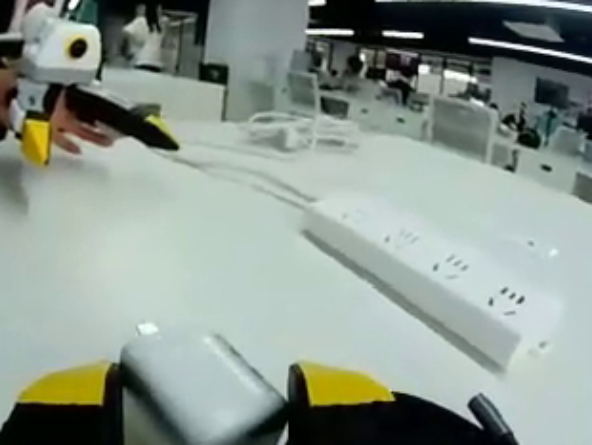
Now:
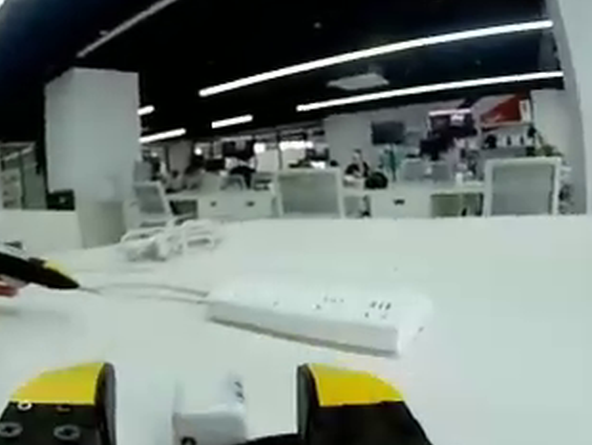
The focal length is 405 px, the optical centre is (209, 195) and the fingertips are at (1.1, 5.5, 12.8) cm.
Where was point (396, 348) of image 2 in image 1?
[507, 361]
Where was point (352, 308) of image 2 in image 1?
[475, 285]
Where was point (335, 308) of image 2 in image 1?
[454, 276]
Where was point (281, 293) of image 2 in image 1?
[397, 229]
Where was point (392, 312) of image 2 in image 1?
[521, 310]
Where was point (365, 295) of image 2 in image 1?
[494, 272]
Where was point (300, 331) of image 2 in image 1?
[403, 289]
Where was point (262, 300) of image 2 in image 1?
[373, 230]
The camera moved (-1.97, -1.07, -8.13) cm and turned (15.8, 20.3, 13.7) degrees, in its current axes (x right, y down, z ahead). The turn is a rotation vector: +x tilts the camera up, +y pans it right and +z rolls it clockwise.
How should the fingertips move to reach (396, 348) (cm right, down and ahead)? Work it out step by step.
In image 1: (507, 361)
Lens distortion: too large to triangulate
Estimated depth: about 26.9 cm
Right of the camera: about 14.3 cm
Down from the camera: about 11.7 cm
From the fingertips = (right, down, depth) - fingertips = (14.3, 11.7, 26.9) - (1.1, 5.5, 12.8) = (13.2, 6.2, 14.1) cm
Between the fingers? no
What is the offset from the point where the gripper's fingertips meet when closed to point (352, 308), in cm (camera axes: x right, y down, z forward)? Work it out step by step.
In image 1: (475, 285)
Lens distortion: too large to triangulate
Estimated depth: about 31.2 cm
Right of the camera: about 11.9 cm
Down from the camera: about 9.4 cm
From the fingertips = (right, down, depth) - fingertips = (11.9, 9.4, 31.2) - (1.1, 5.5, 12.8) = (10.8, 3.9, 18.4) cm
Between the fingers? no
